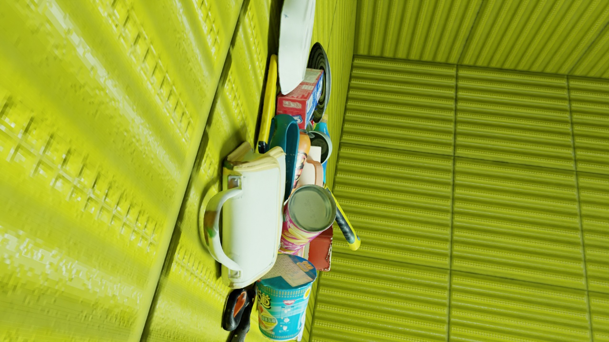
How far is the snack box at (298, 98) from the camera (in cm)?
82.3
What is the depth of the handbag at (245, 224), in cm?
52.2
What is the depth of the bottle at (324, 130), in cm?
125.4
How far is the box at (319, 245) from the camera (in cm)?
100.0
